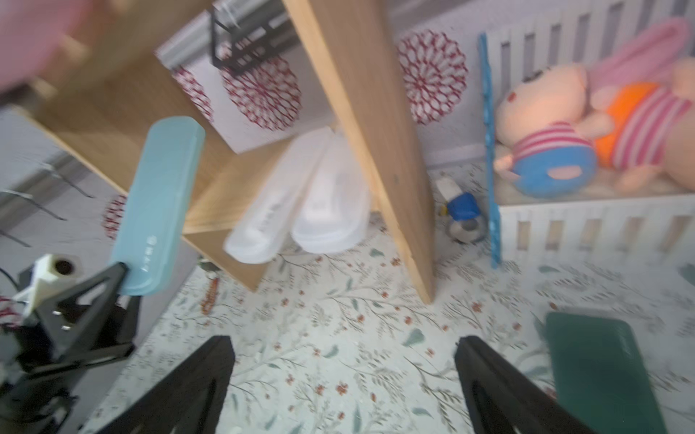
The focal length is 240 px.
Distance of point (472, 90) from the lens? A rough figure will do. 47 cm
Tell which is farther away: point (429, 272) or point (286, 217). point (429, 272)
I'd like to know the distance between point (472, 90) and point (429, 272). A rough figure will do. 35 cm
Which would the camera see as farther away: point (498, 238) or point (613, 404)? point (498, 238)
From where this photo was taken, how far away is point (214, 52)? A rough figure will do. 44 cm
I want to know how far point (456, 229) is from the camera. A rough figure will do. 38 cm
how far is point (214, 52) from point (286, 217) in real life
A rough figure will do. 37 cm
